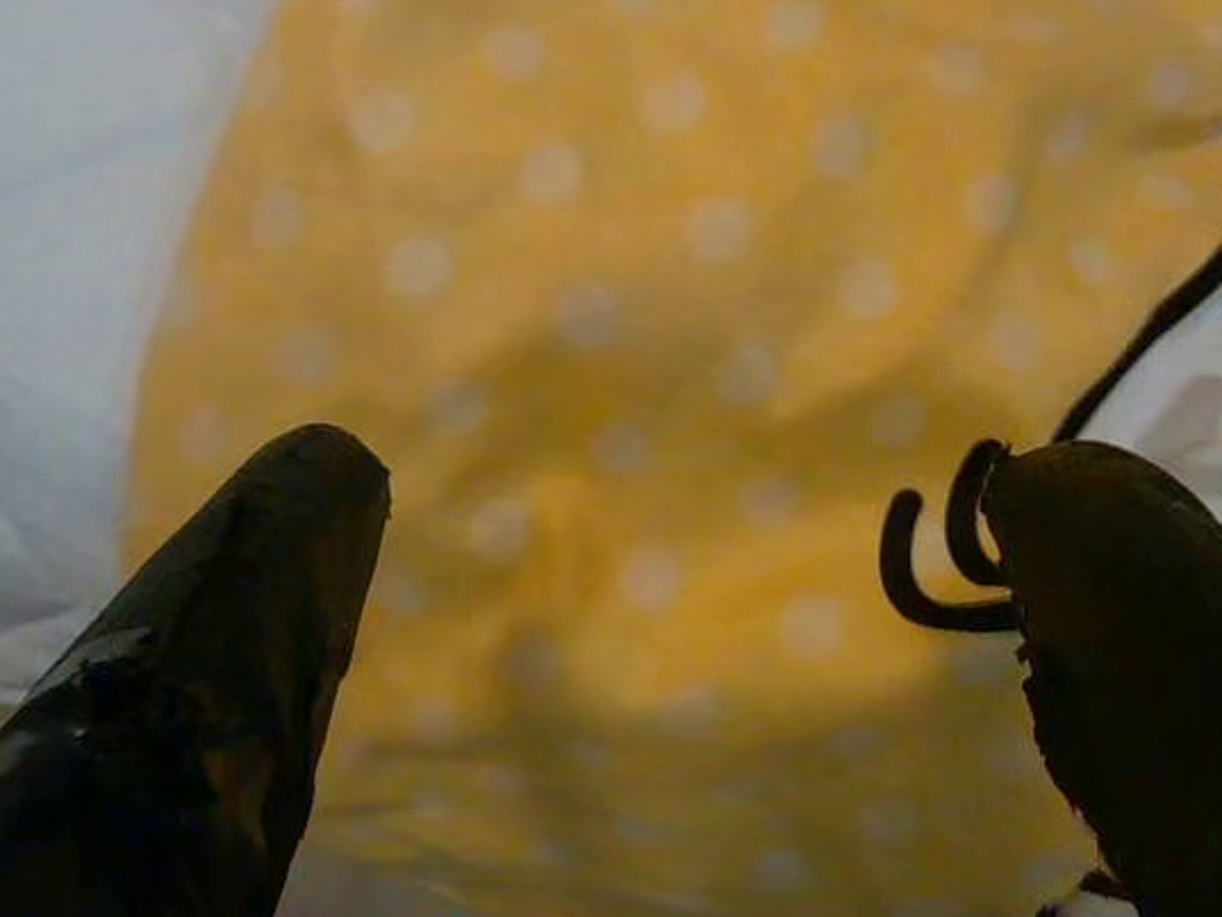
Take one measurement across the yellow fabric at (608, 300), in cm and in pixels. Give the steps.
Real span ≈ 16.9 cm
Edges: (208, 182), (1050, 432)
Span in pixels = √((1050 − 208)² + (432 − 182)²) = 878 px
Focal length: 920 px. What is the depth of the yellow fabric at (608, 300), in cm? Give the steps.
Depth = focal length × real span ÷ span in pixels = 920 × 16.9 ÷ 878 = 17.7 cm
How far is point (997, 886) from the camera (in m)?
0.191
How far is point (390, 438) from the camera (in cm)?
17.3
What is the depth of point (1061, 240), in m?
0.179
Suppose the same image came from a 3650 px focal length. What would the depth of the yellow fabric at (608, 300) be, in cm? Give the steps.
Depth = focal length × real span ÷ span in pixels = 3650 × 16.9 ÷ 878 = 70.3 cm
